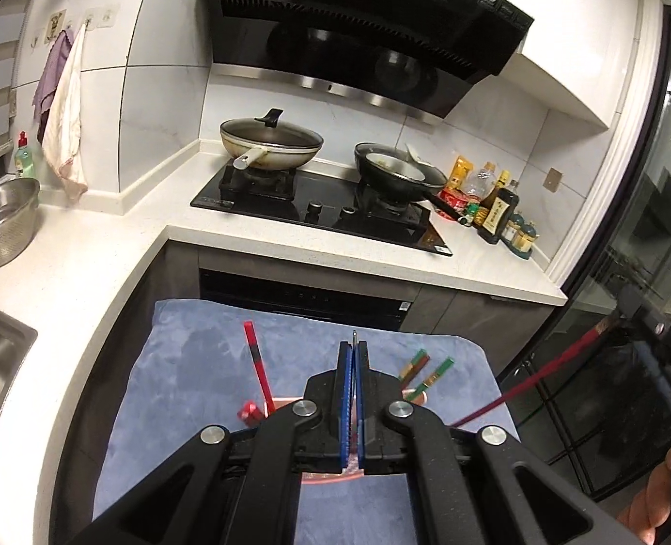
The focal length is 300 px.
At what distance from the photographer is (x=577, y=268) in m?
0.863

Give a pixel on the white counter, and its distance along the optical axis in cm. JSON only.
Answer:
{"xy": [111, 248], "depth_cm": 49.2}

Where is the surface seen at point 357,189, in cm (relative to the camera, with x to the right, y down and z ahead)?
(7.8, -30.2, 105.9)

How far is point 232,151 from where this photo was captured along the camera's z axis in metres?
0.754

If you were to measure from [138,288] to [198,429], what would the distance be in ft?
1.110

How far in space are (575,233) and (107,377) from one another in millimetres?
1433

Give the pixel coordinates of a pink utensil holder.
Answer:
(323, 477)

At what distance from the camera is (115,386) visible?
42.5cm

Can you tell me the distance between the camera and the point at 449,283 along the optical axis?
2.565 feet

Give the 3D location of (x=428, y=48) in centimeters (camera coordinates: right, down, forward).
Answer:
(27.0, -68.4, 68.8)

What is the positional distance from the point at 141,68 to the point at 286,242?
56.8 cm

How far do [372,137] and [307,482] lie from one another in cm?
113.5

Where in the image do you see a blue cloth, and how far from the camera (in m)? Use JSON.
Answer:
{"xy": [196, 358], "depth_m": 0.440}

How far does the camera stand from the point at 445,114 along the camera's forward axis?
959 millimetres

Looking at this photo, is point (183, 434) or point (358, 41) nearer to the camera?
point (183, 434)

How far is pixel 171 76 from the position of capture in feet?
2.011

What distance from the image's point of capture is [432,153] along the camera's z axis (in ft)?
3.754

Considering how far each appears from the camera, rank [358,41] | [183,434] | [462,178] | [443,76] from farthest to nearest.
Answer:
[462,178] → [443,76] → [358,41] → [183,434]

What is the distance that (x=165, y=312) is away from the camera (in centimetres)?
49.3

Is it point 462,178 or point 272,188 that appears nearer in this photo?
point 272,188

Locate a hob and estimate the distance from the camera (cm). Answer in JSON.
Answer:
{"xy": [323, 210], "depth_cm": 86.2}
